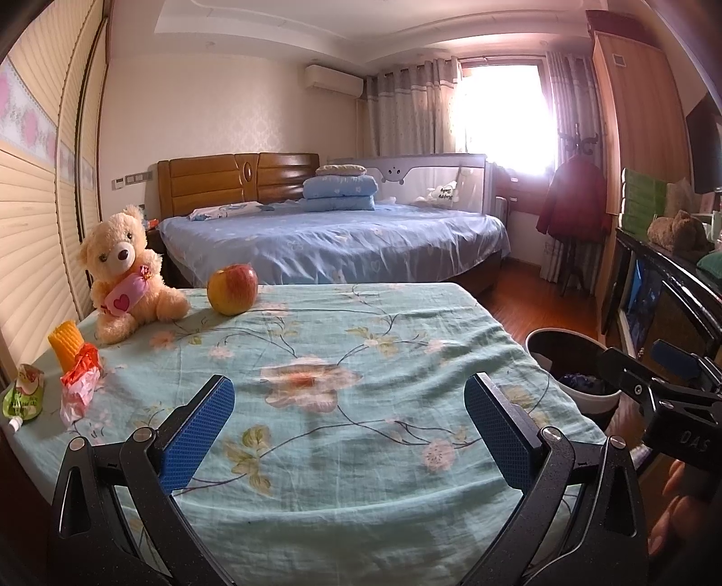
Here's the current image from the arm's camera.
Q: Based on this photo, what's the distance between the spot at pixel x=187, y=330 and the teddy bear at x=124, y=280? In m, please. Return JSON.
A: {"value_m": 0.14}
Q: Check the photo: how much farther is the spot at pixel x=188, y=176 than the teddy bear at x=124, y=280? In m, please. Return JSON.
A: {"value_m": 1.63}
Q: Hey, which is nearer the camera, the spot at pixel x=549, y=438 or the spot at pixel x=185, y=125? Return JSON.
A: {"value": "spot at pixel x=549, y=438"}
